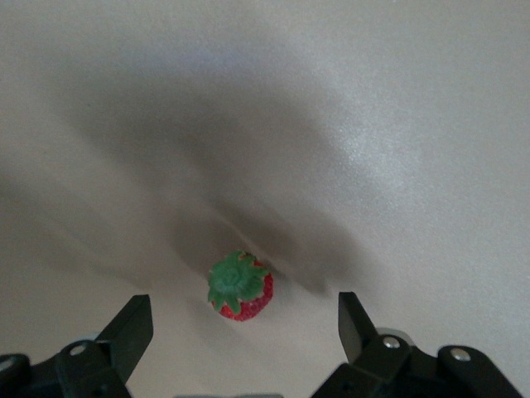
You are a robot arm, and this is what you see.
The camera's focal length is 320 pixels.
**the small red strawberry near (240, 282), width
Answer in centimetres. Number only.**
3.1

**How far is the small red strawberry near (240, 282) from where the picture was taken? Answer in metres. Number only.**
0.153

